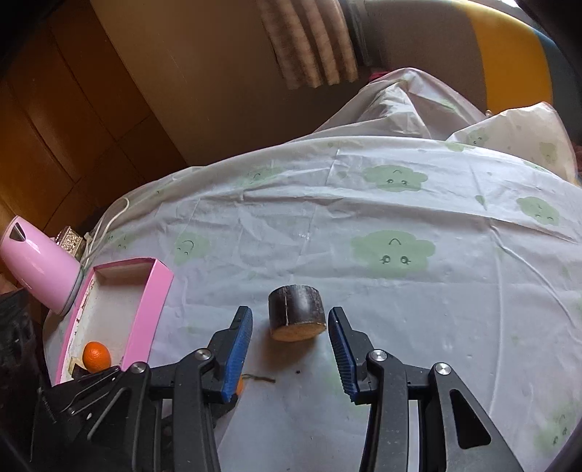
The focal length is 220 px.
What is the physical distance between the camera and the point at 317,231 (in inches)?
7.72

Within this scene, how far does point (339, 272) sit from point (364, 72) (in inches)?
35.28

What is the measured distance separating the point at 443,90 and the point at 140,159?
64.45 inches

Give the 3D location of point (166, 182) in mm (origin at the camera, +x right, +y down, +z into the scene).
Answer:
(-251, -146, 392)

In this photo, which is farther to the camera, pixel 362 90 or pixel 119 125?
pixel 119 125

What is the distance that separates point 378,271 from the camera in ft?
0.512

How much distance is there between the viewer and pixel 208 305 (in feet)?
0.617

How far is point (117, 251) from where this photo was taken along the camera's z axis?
0.313 metres

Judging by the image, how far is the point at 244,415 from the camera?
4.82 inches

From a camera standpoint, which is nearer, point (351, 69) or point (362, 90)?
point (362, 90)

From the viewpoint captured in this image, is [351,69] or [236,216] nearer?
[236,216]

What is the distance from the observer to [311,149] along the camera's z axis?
0.270m

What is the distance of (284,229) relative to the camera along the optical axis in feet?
0.688

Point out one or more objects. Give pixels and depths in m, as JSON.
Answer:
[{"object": "cloud-print tablecloth", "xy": [400, 309], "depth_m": 0.134}, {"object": "dark cylindrical chunk", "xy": [295, 312], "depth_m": 0.125}]

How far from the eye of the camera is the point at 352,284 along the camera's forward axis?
157 millimetres

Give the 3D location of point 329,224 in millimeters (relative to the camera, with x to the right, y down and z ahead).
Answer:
(35, -26, 196)

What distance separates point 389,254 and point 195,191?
0.278 m

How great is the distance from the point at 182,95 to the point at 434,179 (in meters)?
1.507
